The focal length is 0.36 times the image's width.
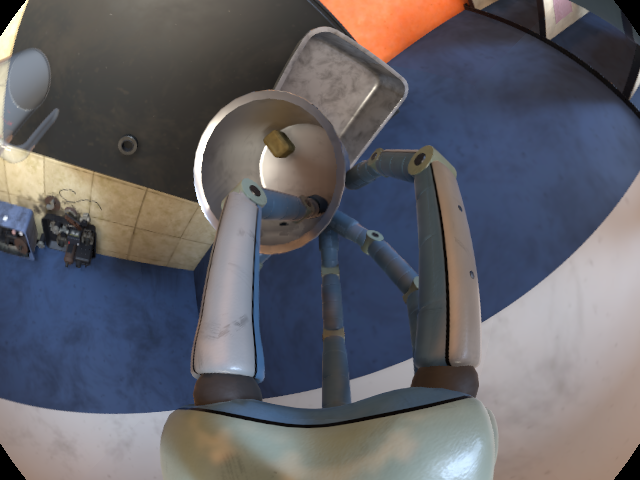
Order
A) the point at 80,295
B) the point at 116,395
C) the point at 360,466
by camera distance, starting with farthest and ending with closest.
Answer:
the point at 80,295 → the point at 116,395 → the point at 360,466

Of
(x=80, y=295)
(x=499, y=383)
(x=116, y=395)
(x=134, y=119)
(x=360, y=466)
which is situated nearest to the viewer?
(x=360, y=466)

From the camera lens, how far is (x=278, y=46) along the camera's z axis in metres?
0.23

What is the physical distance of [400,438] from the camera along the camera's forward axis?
0.79 inches

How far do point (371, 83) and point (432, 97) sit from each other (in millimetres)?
758

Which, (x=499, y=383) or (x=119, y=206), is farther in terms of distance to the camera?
(x=119, y=206)

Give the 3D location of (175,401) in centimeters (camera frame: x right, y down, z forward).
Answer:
(-110.2, 123.1, 118.6)

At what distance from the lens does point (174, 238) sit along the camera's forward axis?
160.0 cm

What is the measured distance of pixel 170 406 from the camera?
112.9 cm

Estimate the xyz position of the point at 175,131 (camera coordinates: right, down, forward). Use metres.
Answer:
(-0.219, -0.165, 0.271)

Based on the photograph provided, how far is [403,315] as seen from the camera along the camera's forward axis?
2.472 ft

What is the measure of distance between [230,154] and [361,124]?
0.29m

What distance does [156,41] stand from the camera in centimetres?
15.1

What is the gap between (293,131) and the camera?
188mm

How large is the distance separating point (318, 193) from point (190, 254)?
202.6 cm

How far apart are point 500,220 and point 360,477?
2.725 ft

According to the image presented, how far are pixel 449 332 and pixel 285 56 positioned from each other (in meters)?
0.35

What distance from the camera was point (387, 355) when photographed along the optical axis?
753 mm

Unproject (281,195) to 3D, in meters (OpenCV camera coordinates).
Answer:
(-0.018, -0.021, 0.105)

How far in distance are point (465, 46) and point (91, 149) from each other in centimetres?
148.6

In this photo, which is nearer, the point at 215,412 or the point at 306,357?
the point at 215,412

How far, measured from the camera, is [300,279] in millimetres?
1103

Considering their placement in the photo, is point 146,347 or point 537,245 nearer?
point 537,245
